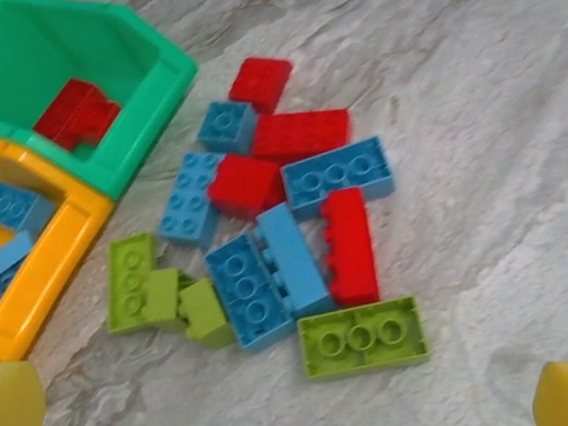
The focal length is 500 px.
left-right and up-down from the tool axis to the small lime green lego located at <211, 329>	left by 4 cm, down by 11 cm
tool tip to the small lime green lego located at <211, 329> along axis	15 cm
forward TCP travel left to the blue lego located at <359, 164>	22 cm
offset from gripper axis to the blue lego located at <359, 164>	right by 4 cm, down by 4 cm
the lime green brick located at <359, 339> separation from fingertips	18 cm
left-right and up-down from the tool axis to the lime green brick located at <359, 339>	right by 4 cm, down by 11 cm
